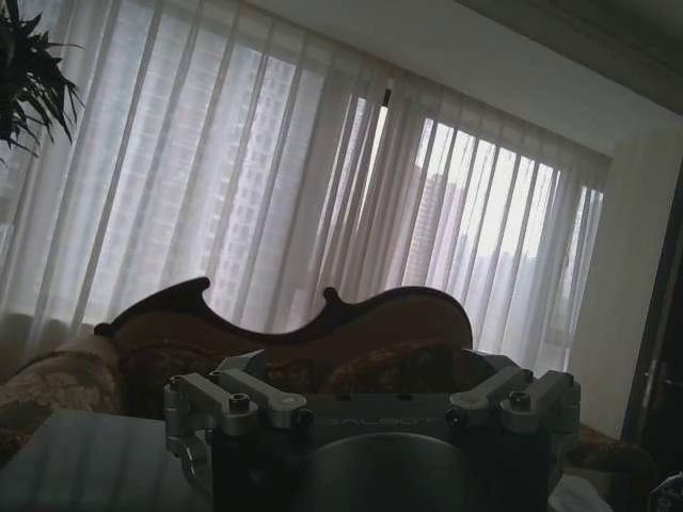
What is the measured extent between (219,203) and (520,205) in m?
2.04

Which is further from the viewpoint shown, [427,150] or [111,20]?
[427,150]

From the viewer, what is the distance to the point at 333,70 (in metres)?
2.47

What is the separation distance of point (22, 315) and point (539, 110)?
302.1 cm

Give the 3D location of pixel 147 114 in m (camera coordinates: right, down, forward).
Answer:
(-1.015, -0.762, 2.165)

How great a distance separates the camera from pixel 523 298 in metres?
2.98

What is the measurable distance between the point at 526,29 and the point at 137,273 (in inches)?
86.16

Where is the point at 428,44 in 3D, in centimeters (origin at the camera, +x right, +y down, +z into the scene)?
(42.7, -108.9, 209.1)

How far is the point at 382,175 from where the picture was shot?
8.601 feet

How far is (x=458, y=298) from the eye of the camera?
9.157 feet

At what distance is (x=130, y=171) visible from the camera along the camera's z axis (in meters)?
2.15

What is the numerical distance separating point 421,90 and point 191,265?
1.78 m

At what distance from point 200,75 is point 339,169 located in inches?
35.97

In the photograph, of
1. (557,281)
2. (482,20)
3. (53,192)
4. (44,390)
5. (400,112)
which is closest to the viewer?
(44,390)

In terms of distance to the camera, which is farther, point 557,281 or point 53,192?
point 557,281

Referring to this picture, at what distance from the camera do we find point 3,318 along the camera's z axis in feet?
6.68

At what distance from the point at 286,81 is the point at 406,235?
45.80 inches

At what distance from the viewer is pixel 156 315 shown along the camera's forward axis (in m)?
1.66

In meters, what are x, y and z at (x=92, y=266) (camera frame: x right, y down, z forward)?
(-1.273, 0.025, 2.115)

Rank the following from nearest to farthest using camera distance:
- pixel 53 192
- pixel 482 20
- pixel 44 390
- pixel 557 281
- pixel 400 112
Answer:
1. pixel 44 390
2. pixel 482 20
3. pixel 53 192
4. pixel 400 112
5. pixel 557 281

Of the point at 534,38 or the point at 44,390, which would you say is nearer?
the point at 44,390

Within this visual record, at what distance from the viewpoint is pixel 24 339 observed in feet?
6.78

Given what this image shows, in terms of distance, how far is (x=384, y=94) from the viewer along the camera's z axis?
2.60 meters
